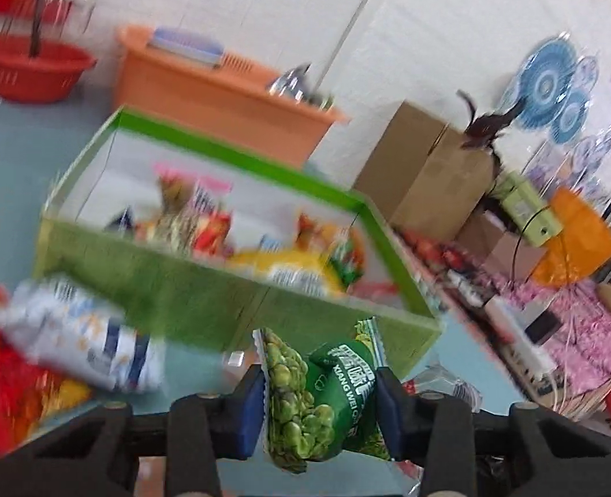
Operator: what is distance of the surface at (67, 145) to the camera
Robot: Approx. 0.403 m.
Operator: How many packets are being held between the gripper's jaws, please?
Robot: There is one packet held between the jaws.
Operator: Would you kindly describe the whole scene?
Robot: A black gripper is holding a green snack packet above a table, in front of an open box with green edges that contains several colorful packets. More packets lie on the table around it, with plastic basins behind the box. To the right are a brown cardboard box, cables and a pink patterned cloth, and blue round decorations hang on the pale wall.
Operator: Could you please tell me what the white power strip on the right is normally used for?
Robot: Supplying electricity to several devices.
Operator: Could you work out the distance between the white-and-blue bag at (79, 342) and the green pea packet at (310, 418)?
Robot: Approx. 0.115 m.
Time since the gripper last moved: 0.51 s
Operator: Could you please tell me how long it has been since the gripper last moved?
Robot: It has been 0.51 s since the gripper last moved.
